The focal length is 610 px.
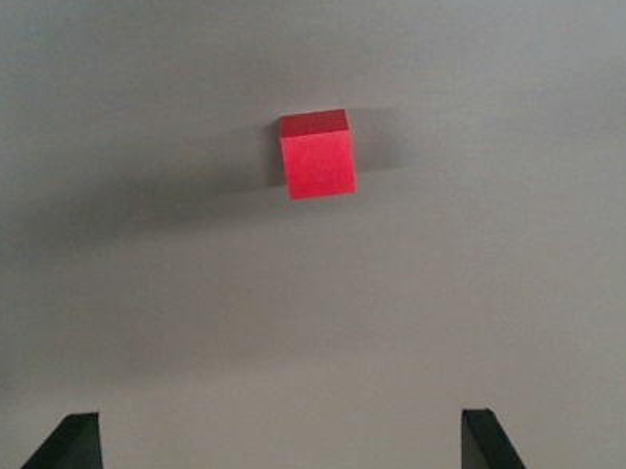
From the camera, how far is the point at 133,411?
43.1 cm

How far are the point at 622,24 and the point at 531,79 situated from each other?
0.05 m

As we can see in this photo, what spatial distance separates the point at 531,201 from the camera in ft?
1.18

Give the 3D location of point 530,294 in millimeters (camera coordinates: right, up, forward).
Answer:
(139, -38, 392)

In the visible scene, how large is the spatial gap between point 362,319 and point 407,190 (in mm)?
95

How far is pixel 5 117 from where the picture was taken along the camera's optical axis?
327mm

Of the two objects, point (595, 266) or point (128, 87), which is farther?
point (595, 266)

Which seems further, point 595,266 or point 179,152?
point 595,266

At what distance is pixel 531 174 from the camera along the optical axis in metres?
0.35

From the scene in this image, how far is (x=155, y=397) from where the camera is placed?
0.42 meters

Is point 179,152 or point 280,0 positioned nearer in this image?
point 280,0

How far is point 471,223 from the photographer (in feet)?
1.20

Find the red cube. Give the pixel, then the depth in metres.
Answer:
(316, 153), 0.307 metres

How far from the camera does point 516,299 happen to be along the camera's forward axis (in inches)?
15.49

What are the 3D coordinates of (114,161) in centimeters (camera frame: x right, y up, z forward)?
(-11.1, 4.1, 34.2)

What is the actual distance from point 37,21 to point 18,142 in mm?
69

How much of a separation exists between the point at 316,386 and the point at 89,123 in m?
0.23

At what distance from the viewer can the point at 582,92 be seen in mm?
327
